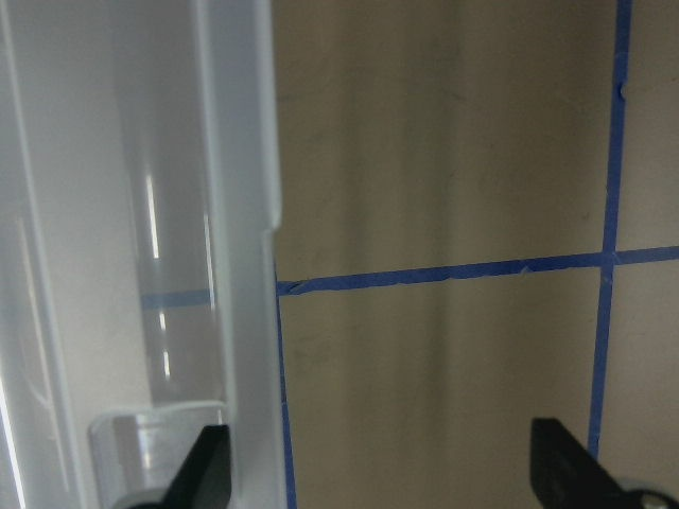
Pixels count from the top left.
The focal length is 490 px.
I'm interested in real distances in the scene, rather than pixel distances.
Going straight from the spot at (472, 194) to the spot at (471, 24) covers 10 cm.
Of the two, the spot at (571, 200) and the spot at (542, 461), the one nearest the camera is the spot at (542, 461).
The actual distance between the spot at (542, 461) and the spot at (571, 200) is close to 24 cm.
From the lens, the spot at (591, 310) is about 35 cm away.
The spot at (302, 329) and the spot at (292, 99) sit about 15 cm from each other.
